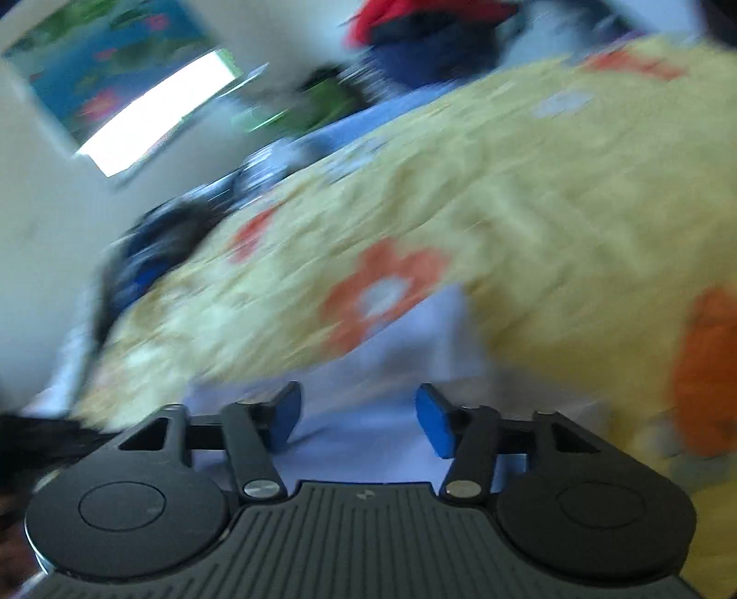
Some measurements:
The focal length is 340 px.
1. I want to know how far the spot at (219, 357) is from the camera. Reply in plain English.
0.303 m, roughly.
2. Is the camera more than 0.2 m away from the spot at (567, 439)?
No.
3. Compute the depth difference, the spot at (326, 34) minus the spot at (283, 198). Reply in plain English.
Approximately 1.302 m.
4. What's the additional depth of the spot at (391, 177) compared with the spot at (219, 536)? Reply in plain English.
0.303 m farther.
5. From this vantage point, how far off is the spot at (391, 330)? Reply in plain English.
Somewhere near 0.188 m.
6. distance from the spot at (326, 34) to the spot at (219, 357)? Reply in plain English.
I get 2.459 m.
